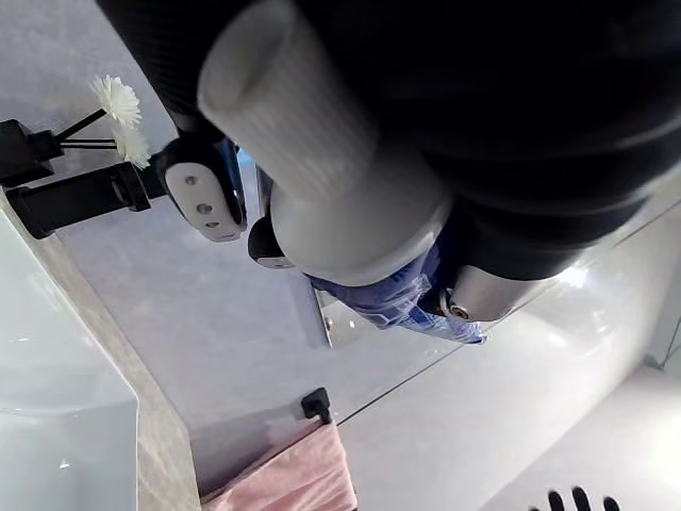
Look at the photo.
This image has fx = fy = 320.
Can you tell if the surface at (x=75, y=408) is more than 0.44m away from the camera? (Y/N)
N.

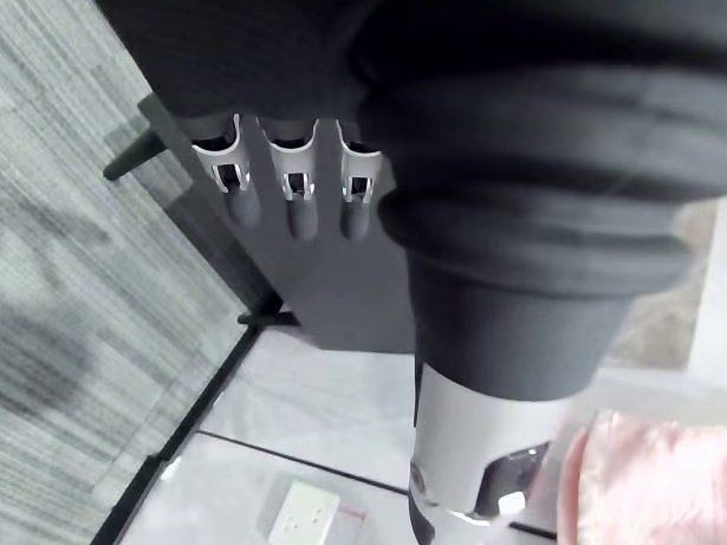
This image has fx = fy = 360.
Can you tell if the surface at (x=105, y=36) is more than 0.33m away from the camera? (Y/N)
Y.

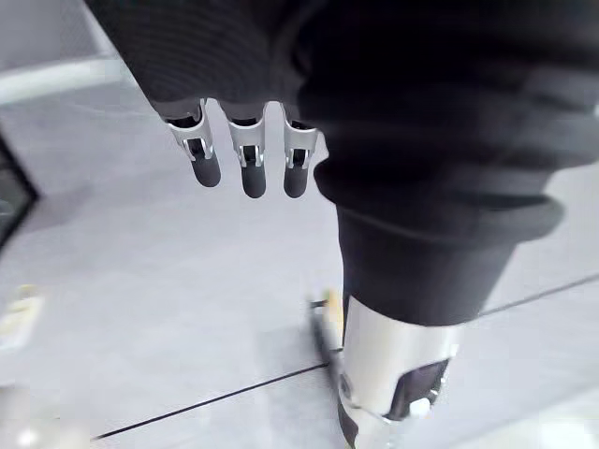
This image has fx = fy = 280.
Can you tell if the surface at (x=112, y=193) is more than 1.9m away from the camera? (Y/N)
N.

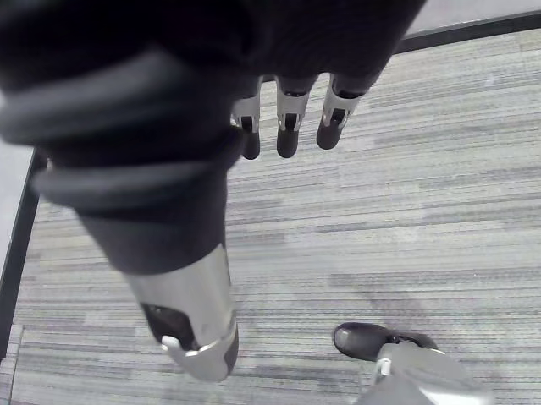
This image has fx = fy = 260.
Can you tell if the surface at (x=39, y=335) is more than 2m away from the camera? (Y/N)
N.

